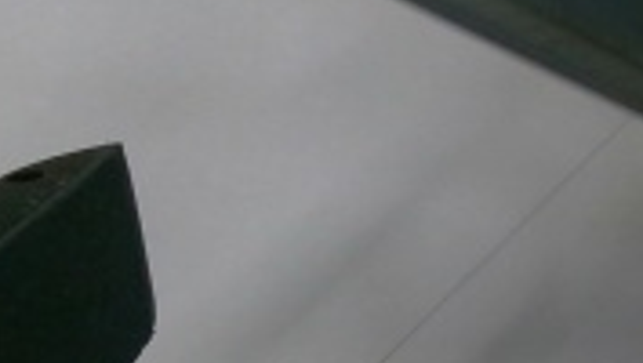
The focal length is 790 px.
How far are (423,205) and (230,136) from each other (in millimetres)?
62

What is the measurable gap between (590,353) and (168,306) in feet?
0.38

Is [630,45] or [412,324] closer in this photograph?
[630,45]

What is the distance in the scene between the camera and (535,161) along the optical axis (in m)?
0.26

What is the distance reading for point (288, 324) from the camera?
8.45 inches

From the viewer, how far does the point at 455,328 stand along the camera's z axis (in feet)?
0.71

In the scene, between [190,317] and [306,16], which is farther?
[306,16]

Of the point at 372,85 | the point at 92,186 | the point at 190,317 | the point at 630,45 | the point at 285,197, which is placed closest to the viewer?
the point at 92,186

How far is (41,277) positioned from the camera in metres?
0.08

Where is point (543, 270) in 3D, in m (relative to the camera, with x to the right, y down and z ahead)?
(0.067, 0.027, 0.230)

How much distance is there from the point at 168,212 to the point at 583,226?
0.407ft

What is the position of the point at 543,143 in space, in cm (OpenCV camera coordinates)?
(7.5, -1.3, 26.1)

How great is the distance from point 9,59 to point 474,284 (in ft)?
0.50

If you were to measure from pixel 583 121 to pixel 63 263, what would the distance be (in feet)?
0.73

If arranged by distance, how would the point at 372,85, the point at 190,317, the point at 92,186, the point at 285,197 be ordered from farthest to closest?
the point at 372,85
the point at 285,197
the point at 190,317
the point at 92,186

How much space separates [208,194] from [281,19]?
7.6 cm

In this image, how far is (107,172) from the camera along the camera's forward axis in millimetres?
87

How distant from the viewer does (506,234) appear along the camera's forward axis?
0.778 ft

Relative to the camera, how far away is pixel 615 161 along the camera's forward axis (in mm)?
259

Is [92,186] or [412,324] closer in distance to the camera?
[92,186]

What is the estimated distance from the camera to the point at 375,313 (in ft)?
0.71

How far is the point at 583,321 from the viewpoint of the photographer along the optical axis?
221 mm

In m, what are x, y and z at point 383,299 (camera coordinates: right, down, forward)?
(0.018, 0.033, 0.221)
